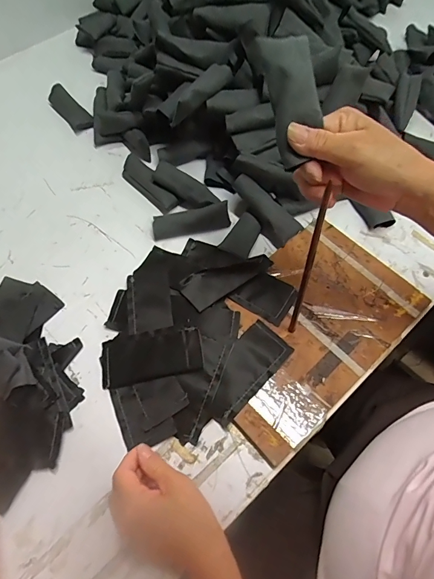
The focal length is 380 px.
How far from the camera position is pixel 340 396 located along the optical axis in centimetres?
41.0

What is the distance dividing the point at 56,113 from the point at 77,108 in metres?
0.037

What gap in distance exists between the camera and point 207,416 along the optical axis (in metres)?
0.403

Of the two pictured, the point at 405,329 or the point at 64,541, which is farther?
the point at 405,329

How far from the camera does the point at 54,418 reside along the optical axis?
0.399m

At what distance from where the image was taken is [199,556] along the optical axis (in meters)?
0.302

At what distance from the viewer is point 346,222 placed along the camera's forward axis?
0.523m

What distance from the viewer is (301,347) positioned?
0.437 m

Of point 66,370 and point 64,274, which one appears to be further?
point 64,274

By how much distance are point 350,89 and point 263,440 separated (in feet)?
1.412

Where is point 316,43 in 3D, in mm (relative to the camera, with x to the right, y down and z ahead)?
(135, -333, 517)

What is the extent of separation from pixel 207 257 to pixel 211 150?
0.192 metres

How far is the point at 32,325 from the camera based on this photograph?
0.465m

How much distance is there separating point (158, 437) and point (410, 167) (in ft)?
1.121

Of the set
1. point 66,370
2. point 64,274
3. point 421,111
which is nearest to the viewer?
point 66,370

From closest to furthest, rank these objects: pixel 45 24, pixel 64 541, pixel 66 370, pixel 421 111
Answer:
1. pixel 64 541
2. pixel 66 370
3. pixel 421 111
4. pixel 45 24

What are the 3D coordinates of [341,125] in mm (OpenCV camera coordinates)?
(96, -127, 296)

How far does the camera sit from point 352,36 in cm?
61.1

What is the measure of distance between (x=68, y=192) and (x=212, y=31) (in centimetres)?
31.1

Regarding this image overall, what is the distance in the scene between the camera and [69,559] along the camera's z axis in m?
0.354

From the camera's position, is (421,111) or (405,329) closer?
(405,329)

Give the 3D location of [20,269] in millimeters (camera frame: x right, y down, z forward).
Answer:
(-262, -26, 509)

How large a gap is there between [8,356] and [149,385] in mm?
149
